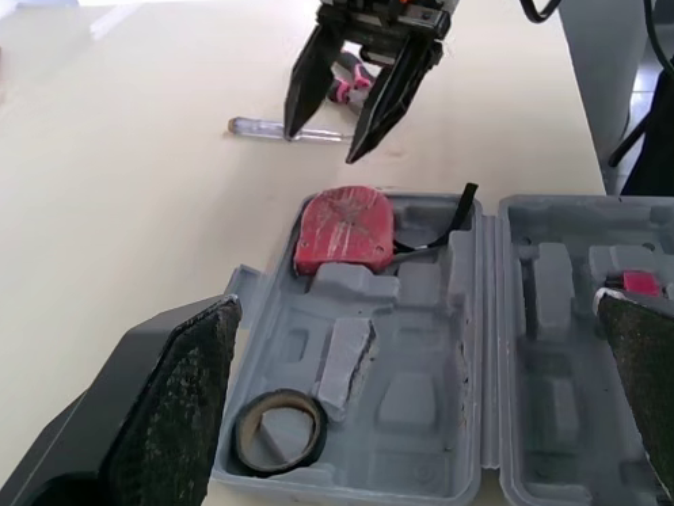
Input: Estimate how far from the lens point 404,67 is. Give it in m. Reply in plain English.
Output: Measured from the camera, point 404,67 is 0.291 metres away.
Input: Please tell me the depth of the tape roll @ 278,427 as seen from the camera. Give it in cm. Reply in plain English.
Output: Relative to the camera, the tape roll @ 278,427 sits at a depth of 25.3 centimetres.
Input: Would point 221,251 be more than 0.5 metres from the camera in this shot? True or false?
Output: false
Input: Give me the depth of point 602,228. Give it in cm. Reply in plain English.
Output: From where the picture was taken, point 602,228 is about 31.8 centimetres away.
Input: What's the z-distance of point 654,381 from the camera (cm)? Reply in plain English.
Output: Point 654,381 appears at a camera distance of 8.2 centimetres.
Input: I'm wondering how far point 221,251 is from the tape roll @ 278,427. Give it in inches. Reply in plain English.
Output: A string stretched from the tape roll @ 278,427 to point 221,251 would measure 5.9 inches.
